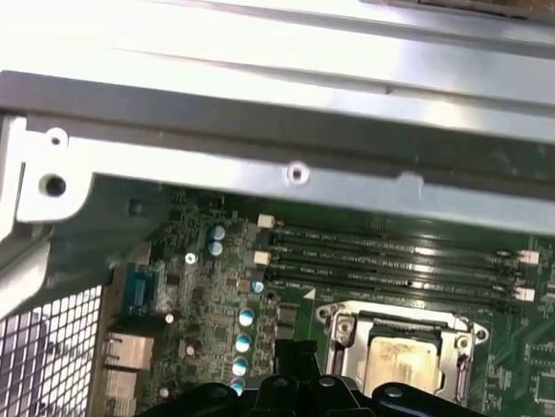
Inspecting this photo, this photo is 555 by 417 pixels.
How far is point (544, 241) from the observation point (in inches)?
8.97

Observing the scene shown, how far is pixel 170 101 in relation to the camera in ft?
0.247

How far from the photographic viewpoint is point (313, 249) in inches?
8.79

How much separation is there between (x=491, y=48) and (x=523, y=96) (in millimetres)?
39

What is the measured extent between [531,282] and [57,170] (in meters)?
0.233

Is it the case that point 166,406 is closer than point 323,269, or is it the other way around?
point 166,406

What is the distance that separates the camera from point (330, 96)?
0.254 metres

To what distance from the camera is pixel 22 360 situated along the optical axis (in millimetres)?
129

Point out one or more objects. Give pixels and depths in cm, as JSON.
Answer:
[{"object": "cpu", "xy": [404, 361], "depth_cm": 21.6}]

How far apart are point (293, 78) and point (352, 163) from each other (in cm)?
19.4

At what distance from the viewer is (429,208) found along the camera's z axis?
77 millimetres

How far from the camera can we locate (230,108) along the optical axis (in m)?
0.076

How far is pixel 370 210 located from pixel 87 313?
152mm

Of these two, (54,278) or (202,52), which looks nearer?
(54,278)

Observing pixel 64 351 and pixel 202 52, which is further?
pixel 202 52

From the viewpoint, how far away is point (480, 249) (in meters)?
0.224

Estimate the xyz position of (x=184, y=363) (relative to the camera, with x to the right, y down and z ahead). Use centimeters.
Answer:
(-5.5, 9.2, 22.2)

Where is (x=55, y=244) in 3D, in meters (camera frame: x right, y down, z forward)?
(-0.057, 0.009, 0.096)
